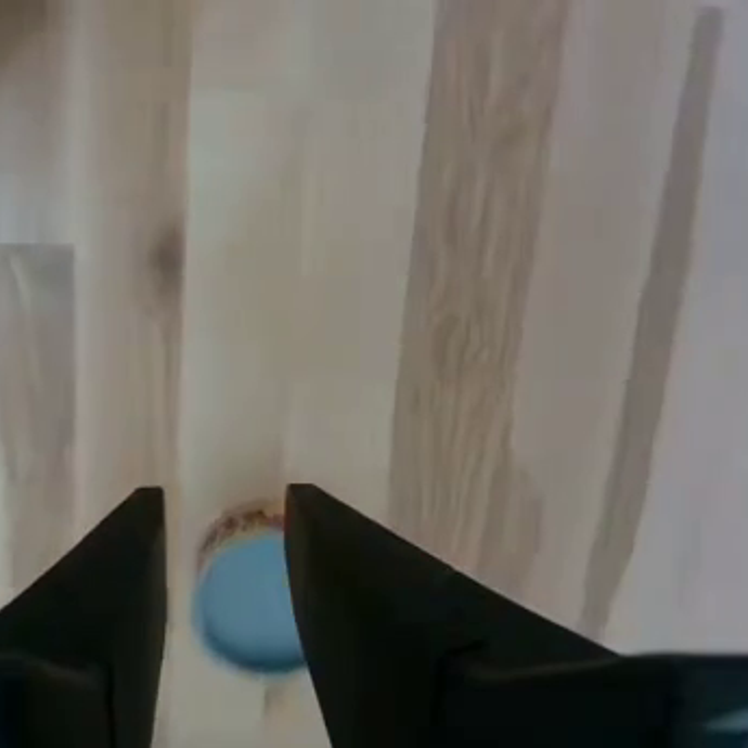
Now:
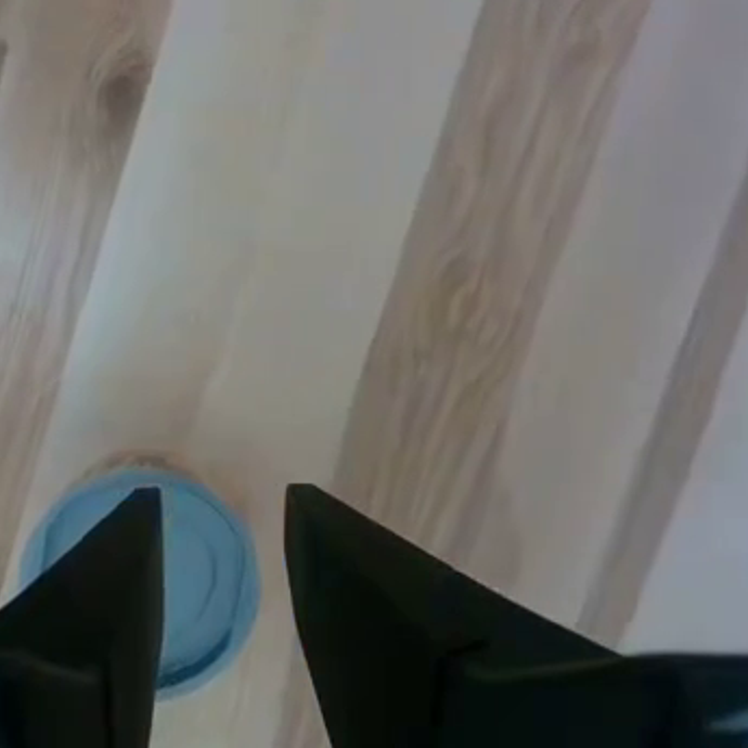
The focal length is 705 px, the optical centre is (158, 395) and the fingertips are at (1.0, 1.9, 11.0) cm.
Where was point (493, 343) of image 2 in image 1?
[487, 369]
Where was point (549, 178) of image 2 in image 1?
[506, 240]
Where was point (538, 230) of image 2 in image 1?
[506, 282]
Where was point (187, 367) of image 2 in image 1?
[264, 440]
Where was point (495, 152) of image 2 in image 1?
[459, 230]
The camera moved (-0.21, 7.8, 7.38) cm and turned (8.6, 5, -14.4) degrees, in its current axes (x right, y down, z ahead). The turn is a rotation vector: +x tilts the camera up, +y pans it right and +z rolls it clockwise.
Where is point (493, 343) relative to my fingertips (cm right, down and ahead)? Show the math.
In image 1: (487, 369)
Lens distortion: small
Corrected for the turn = (487, 369) rotated by (-8.6, -5, 14.4) degrees = (403, 547)
Shift in y = 547 - 343 = 204 px
Pixels from centre = 547 - 395 = 152 px
Depth = (focal length · move down - pixels from centre · move ahead) / shift = (705 · 7.8 - 152 · 7.38) / 204 = (5499 - 1121.76) / 204 = 4377.24 / 204 = 21.5 cm
Right of the camera = (x - centre x) · depth / focal length = (493 - 158) · 21.5 / 705 = 10.2 cm
Down from the camera = (y - centre y) · depth / focal length = (343 - 395) · 21.5 / 705 = -1.6 cm
From the fingertips = (right, down, depth) - fingertips = (10.2, -1.6, 21.5) - (1.0, 1.9, 11.0) = (9.2, -3.5, 10.5) cm
Would closing now pinch that exact spot? no
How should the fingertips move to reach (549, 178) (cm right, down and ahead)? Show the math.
In image 1: (506, 240)
Lens distortion: small
Corrected for the turn = (506, 240) rotated by (-8.6, -5, 14.4) degrees = (442, 430)
Shift in y = 430 - 178 = 252 px
Pixels from centre = 430 - 395 = 35 px
Depth = (focal length · move down - pixels from centre · move ahead) / shift = (705 · 7.8 - 35 · 7.38) / 252 = (5499 - 258.3) / 252 = 5240.7 / 252 = 20.8 cm
Right of the camera ≈ 11.7 cm
Down from the camera ≈ -6.5 cm
From the fingertips = (right, down, depth) - fingertips = (11.7, -6.5, 20.8) - (1.0, 1.9, 11.0) = (10.7, -8.4, 9.8) cm
Would closing now pinch that exact spot? no
